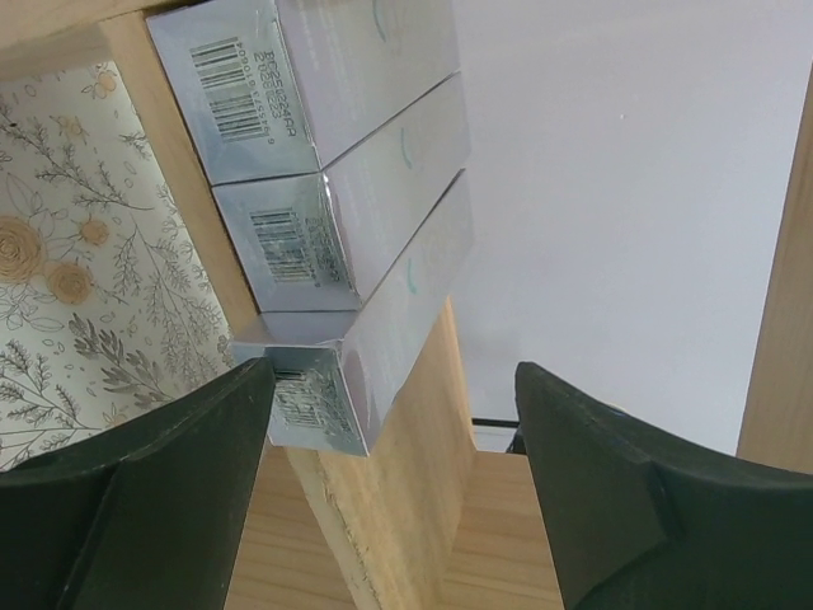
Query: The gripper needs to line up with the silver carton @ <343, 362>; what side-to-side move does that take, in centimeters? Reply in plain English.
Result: 1.4 centimeters left, more or less.
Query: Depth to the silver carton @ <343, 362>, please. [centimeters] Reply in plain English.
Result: The camera is 14.3 centimeters from the silver carton @ <343, 362>.
